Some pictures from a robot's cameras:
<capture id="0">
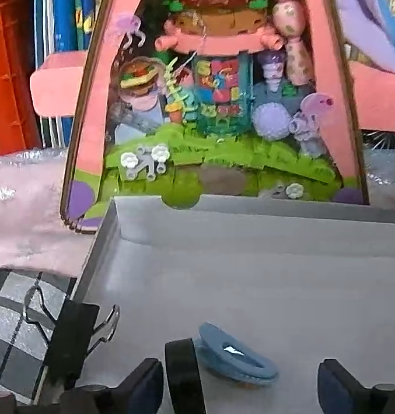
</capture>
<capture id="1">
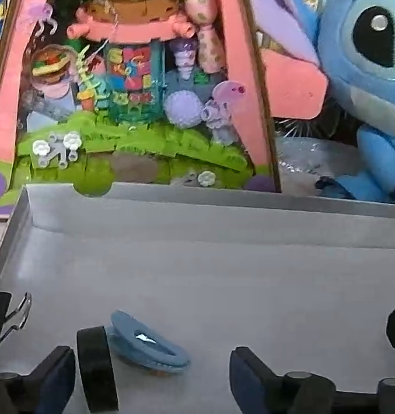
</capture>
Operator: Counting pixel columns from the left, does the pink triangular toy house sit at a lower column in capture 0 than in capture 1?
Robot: no
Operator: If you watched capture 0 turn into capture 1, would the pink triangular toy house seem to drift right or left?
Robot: left
